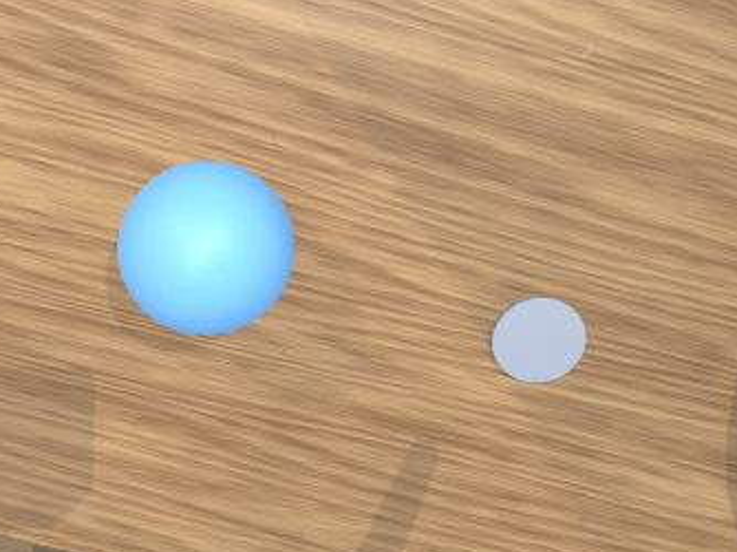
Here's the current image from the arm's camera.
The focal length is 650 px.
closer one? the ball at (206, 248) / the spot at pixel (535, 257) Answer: ball at (206, 248)
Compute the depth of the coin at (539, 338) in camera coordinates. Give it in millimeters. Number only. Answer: 181
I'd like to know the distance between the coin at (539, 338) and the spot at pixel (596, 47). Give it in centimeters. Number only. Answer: 7.6
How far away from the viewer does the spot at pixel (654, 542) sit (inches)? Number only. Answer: 8.3
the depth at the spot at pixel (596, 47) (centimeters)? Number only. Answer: 15.4
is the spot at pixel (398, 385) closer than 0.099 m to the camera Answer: no
